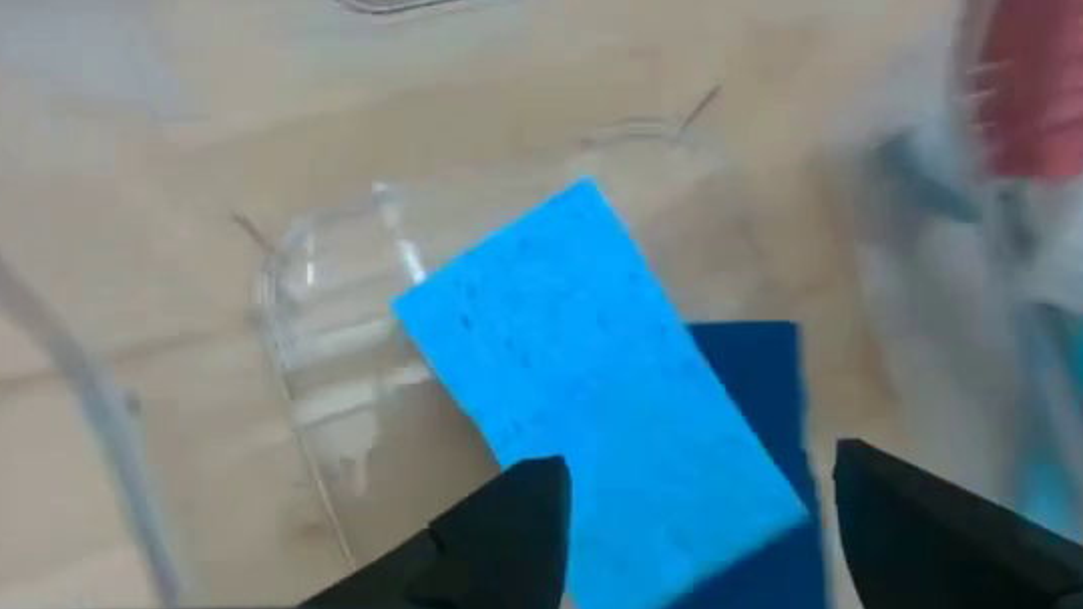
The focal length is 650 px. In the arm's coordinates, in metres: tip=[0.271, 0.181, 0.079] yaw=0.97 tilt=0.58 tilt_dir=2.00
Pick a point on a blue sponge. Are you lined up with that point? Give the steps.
Blue sponge: pixel (545, 330)
Going straight down, the gripper lands at: (609, 456)
Gap right in the image ~ -0.015 m
Gap up in the image ~ 0.031 m
Image right, in the arm's axes = (cos(yaw), sin(yaw)) = (cos(0.97), sin(0.97)) = (0.565, 0.825)
Image up, in the arm's axes = (-sin(yaw), cos(yaw)) = (-0.825, 0.565)
Move = gap right * image right + gap up * image up = -0.015 * (0.565, 0.825) + 0.031 * (-0.825, 0.565) = (-0.034, 0.005) m
Target = tip + move = (0.271, 0.181) + (-0.034, 0.005) = (0.237, 0.186) m
Distance to move = sqrt((-0.034)**2 + 0.005**2) = 0.034 m
Lined up (within 0.02 m)? 0.034 >= 0.02, so no
